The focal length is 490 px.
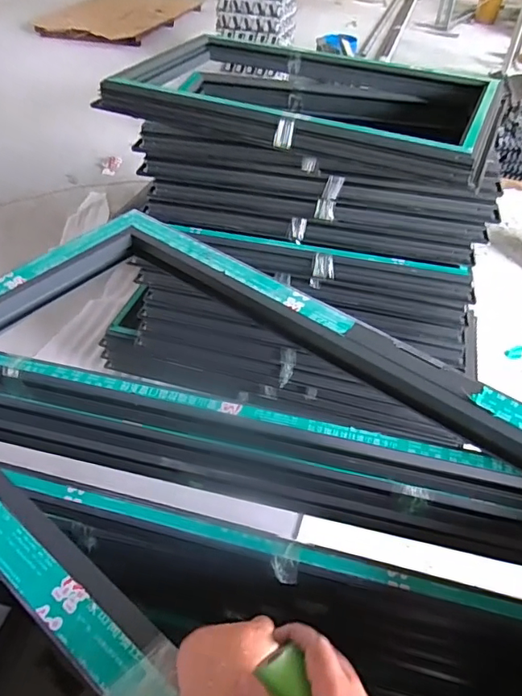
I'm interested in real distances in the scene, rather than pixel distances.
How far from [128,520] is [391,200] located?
0.93 m

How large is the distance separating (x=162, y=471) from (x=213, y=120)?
844mm

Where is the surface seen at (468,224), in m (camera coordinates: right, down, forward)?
(0.521, -0.311, 1.229)

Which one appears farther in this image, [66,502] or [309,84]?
[309,84]

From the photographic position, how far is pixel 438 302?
132.8cm

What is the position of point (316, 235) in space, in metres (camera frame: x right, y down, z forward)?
(0.150, -0.306, 1.335)

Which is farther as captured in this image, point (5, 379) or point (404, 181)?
point (404, 181)

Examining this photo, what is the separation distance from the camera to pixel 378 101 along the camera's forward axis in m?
1.47

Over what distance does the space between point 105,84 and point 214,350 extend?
0.83 metres

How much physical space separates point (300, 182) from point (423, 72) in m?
0.56

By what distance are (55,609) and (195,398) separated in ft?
1.13

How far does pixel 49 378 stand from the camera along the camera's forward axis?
30.77 inches

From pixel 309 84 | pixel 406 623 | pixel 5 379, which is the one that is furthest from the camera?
pixel 309 84

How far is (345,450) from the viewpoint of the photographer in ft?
2.42

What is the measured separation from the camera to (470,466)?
0.69m

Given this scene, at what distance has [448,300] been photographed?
132.3cm

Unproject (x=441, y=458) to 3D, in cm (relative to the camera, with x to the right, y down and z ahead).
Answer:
(25.7, 15.7, 69.5)

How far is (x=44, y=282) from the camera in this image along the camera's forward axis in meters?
0.89

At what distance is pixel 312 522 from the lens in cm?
160.1

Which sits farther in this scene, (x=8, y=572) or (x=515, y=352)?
(x=515, y=352)

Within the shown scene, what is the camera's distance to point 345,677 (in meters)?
0.34

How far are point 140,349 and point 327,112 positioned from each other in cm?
99.1

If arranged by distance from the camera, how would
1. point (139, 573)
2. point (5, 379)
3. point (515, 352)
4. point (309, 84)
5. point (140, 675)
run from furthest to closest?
point (515, 352) → point (309, 84) → point (139, 573) → point (5, 379) → point (140, 675)
